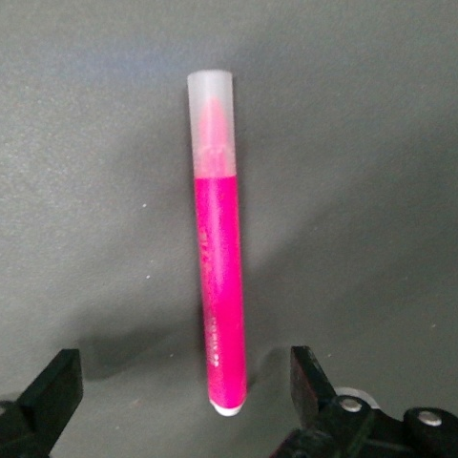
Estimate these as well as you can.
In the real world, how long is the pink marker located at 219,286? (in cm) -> 13.3 cm
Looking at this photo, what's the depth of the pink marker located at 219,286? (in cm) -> 13.8 cm
